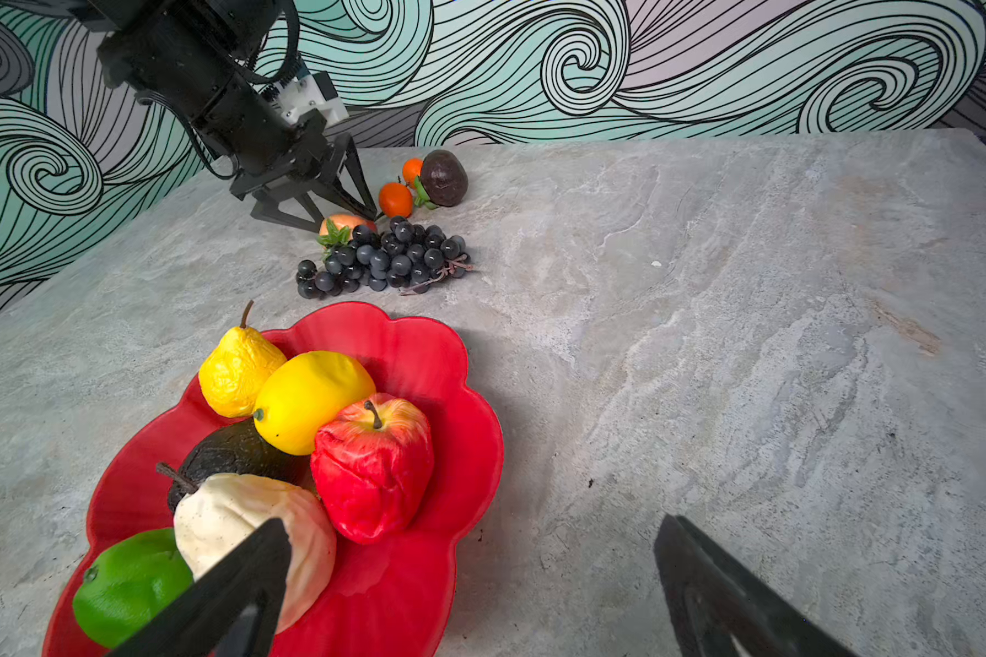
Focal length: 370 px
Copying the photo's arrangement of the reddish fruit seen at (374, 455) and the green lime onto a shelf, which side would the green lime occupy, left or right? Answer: left
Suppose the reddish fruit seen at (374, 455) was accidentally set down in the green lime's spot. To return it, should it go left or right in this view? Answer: right
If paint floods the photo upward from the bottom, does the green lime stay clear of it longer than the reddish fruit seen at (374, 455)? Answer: no
